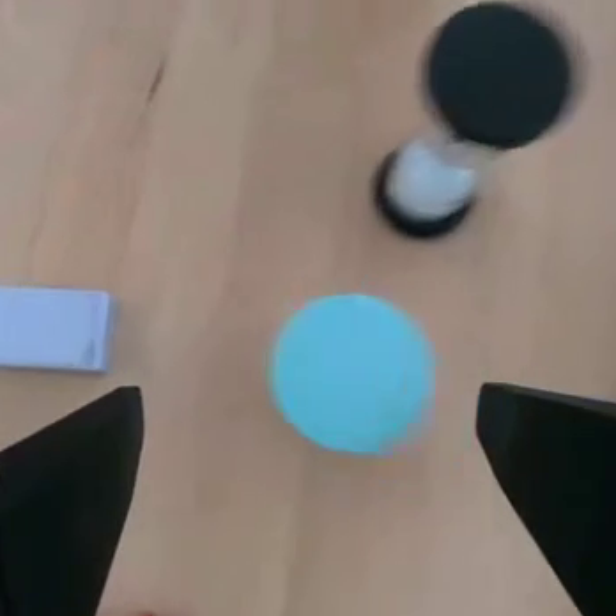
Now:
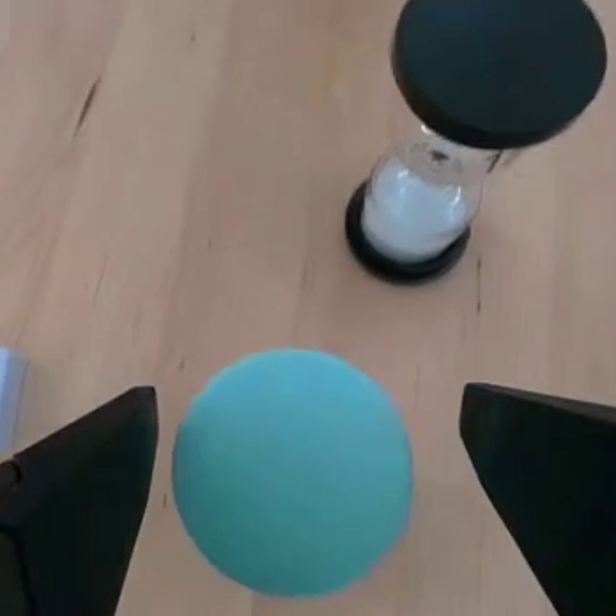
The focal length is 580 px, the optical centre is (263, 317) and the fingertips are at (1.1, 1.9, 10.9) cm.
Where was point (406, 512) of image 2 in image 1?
[419, 411]
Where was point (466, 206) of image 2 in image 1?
[474, 180]
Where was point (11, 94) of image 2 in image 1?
[88, 75]
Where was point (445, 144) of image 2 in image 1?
[459, 136]
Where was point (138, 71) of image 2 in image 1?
[197, 57]
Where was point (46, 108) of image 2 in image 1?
[118, 89]
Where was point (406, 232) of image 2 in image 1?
[424, 199]
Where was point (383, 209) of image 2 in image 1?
[406, 180]
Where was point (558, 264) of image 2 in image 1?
[548, 225]
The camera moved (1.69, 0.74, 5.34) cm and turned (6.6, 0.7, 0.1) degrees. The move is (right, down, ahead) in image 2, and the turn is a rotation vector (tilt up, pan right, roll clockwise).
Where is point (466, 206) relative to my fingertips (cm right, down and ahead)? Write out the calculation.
In image 1: (474, 180)
Lens distortion: small
With the camera's turn undone = (474, 180) rotated by (-6.6, -0.7, -0.1) degrees = (462, 249)
Shift in y = 249 − 206 = 43 px
Pixels from centre = 249 − 317 = -68 px
Depth = (focal length × move down − pixels from centre × move ahead) / shift = (580 × 0.74 − (-68) × 5.34) / 43 = (429.2 − (-363.12)) / 43 = 792.32 / 43 = 18.4 cm
Right of the camera = (x − centre x) × depth / focal length = (466 − 263) × 18.4 / 580 = 6.4 cm
Down from the camera = (y − centre y) × depth / focal length = (206 − 317) × 18.4 / 580 = -3.5 cm
Offset = (right, down, depth) − fingertips = (6.4, -3.5, 18.4) − (1.1, 1.9, 10.9) = (5.3, -5.4, 7.5) cm
If I closed now, would that point be between the fingertips? no
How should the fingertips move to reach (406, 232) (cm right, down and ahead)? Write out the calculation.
In image 1: (424, 199)
Lens distortion: small
With the camera's turn undone = (424, 199) rotated by (-6.6, -0.7, -0.1) degrees = (414, 267)
Shift in y = 267 − 232 = 35 px
Pixels from centre = 267 − 317 = -50 px
Depth = (focal length × move down − pixels from centre × move ahead) / shift = (580 × 0.74 − (-50) × 5.34) / 35 = (429.2 − (-267)) / 35 = 696.2 / 35 = 19.9 cm
Right of the camera = (x − centre x) × depth / focal length = (406 − 263) × 19.9 / 580 = 4.9 cm
Down from the camera = (y − centre y) × depth / focal length = (232 − 317) × 19.9 / 580 = -2.9 cm
Offset = (right, down, depth) − fingertips = (4.9, -2.9, 19.9) − (1.1, 1.9, 10.9) = (3.8, -4.8, 9.0) cm
If I closed now, would that point be between the fingertips? no
